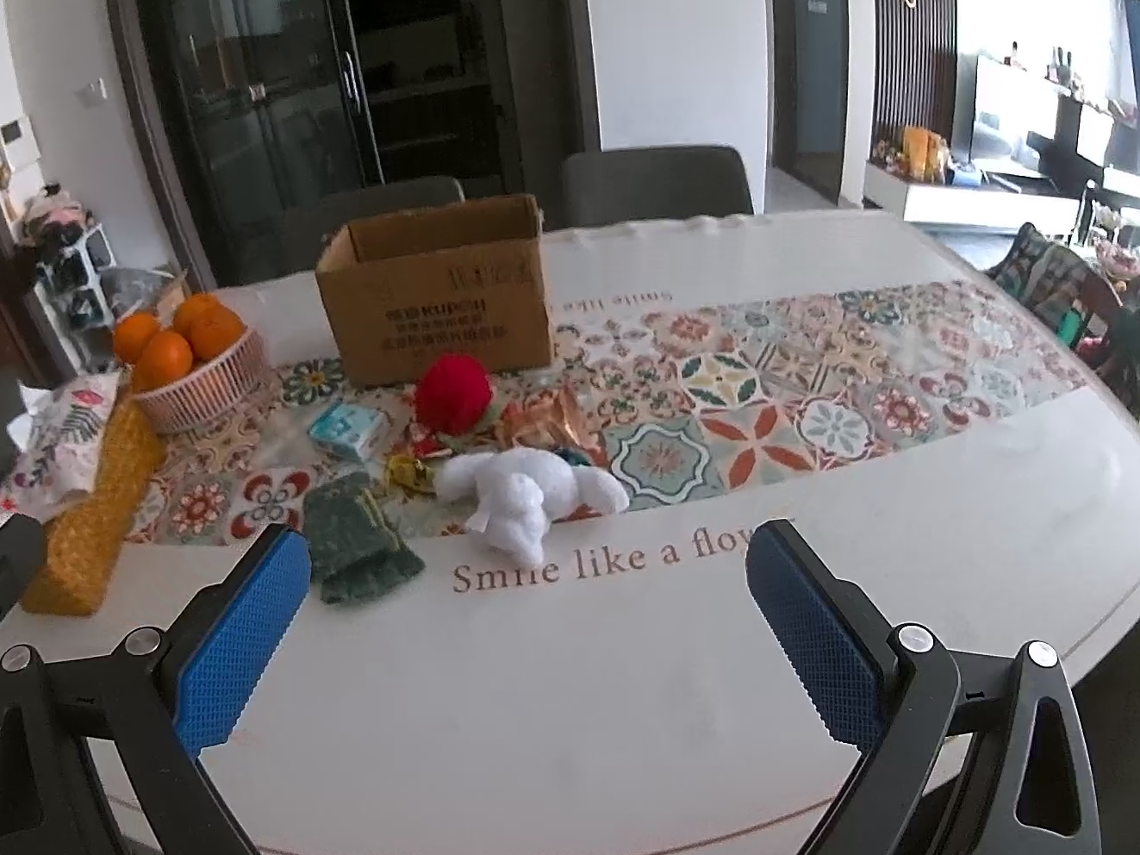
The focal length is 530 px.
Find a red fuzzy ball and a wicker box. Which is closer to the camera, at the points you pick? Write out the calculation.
Red fuzzy ball: pixel (453, 396), depth ≈ 47.4 cm
Wicker box: pixel (84, 535), depth ≈ 36.2 cm
Compare the depths: 36.2 < 47.4
Answer: wicker box
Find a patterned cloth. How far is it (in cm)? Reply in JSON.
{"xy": [701, 403], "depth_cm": 50.4}
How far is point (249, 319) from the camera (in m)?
0.656
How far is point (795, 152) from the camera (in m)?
3.460
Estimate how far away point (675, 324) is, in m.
0.622
